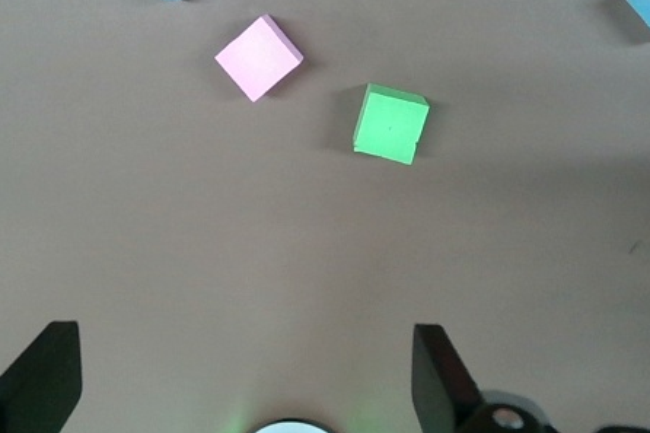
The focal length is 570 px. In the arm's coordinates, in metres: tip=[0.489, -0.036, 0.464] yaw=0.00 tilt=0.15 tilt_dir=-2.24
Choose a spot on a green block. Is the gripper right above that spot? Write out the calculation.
Green block: at (391, 118)
Going straight down, the gripper lands at: (312, 111)
Error right in the picture ≈ 0.080 m
Error up in the picture ≈ 0.002 m
Picture right, in the arm's axes = (cos(yaw), sin(yaw)) = (cos(0.00), sin(0.00)) = (1.000, 0.000)
Picture up, in the arm's axes = (-sin(yaw), cos(yaw)) = (0.000, 1.000)
Move = error right · picture right + error up · picture up = 0.080 · (1.000, 0.000) + 0.002 · (0.000, 1.000) = (0.080, 0.002) m
New position = tip + move = (0.489, -0.036) + (0.080, 0.002) = (0.569, -0.034) m
Distance to move = √(0.080² + 0.002²) = 0.080 m
Lined up (within 0.02 m)? 0.080 ≥ 0.02, so no
